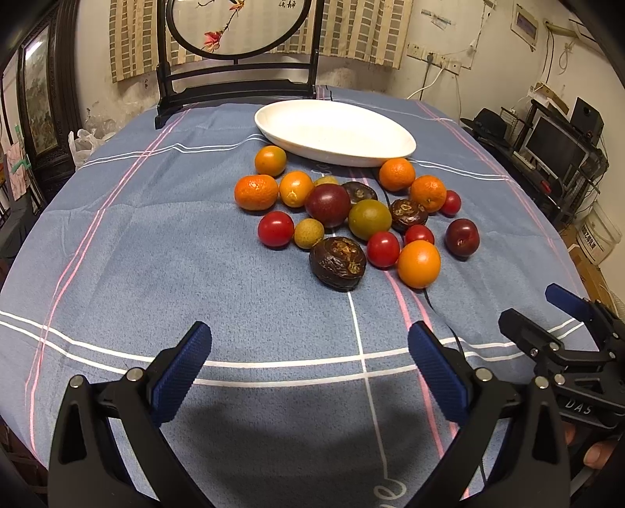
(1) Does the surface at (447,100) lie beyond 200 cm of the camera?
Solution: no
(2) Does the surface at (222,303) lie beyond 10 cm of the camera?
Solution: yes
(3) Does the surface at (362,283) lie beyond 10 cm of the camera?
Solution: yes
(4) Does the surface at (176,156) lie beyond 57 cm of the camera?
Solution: no
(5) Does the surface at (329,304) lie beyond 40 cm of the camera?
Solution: no
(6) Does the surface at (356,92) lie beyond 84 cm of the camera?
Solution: no
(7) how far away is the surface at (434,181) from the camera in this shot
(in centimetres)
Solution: 23.2
